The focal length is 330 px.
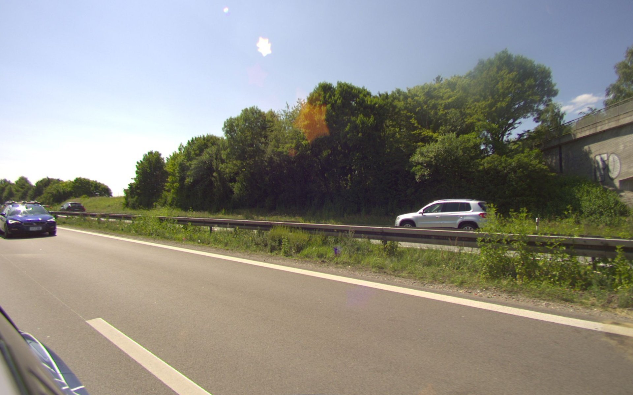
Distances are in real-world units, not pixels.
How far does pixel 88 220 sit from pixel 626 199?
1411 inches

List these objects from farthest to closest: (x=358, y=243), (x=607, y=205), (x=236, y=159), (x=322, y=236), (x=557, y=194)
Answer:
(x=236, y=159)
(x=557, y=194)
(x=607, y=205)
(x=322, y=236)
(x=358, y=243)

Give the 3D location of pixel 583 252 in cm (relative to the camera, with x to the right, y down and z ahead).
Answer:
(445, 90, 538)

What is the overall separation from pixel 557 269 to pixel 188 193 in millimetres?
57531

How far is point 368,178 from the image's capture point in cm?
3588

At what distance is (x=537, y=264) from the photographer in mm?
5724

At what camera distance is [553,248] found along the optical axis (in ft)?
18.6

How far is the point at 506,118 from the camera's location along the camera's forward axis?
3119 cm

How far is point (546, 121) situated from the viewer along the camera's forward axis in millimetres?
60364

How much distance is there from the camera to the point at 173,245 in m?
11.4

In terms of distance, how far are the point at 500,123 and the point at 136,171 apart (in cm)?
7362

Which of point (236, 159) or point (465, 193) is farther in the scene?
point (236, 159)

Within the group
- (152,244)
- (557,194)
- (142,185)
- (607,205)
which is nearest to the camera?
(152,244)

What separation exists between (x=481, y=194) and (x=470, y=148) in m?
4.21

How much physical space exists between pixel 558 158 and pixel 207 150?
4911cm

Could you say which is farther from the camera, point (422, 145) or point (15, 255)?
point (422, 145)

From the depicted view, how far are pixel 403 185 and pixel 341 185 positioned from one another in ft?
28.1

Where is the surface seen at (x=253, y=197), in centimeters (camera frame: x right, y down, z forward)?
(-813, 14, 4598)

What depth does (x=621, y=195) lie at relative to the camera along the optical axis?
22.6m

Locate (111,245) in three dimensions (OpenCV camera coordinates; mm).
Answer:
(-6937, 1666, 11431)

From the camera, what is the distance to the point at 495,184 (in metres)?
26.2

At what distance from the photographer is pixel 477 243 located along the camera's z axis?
21.2 feet

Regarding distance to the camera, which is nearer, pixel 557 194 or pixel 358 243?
pixel 358 243
